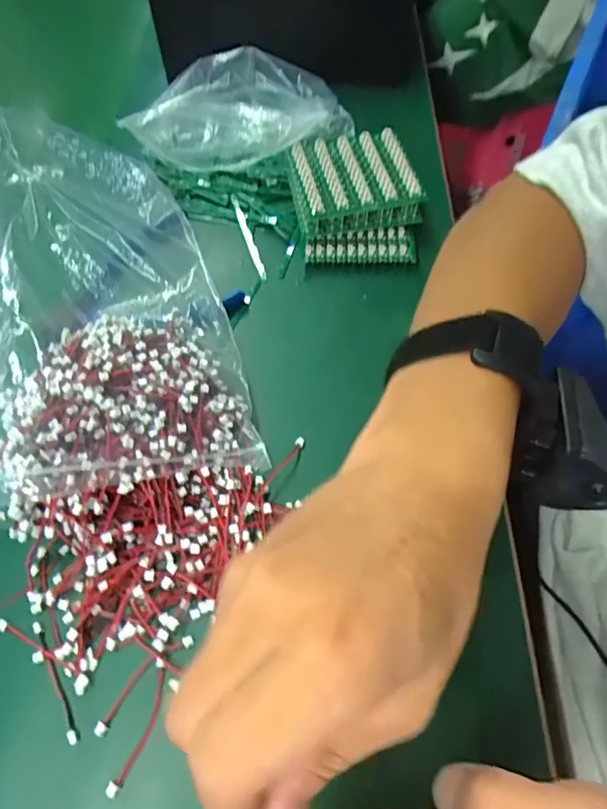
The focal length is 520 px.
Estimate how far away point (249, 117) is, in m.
0.387
